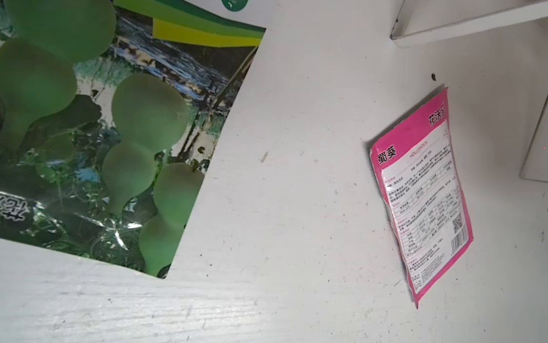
* **farther target (the surface at (398,220), the surface at (474,190)):** surface at (474,190)
* **the surface at (247,269) or the surface at (536,208) in front:** surface at (247,269)
* **the surface at (187,158) camera distance (centimetres):** 19
* **range to the surface at (117,132) (centimetres):** 17
* **the surface at (187,158) ↔ the surface at (536,208) distance (centimetres):** 49
* **Euclidean the surface at (398,220)–the surface at (117,132) (centimetres):** 24
* **estimated 3D distance, the surface at (474,190) to the surface at (18,221) (centimetres):** 40
* **the surface at (18,221) distance from lens (centimetres):** 16
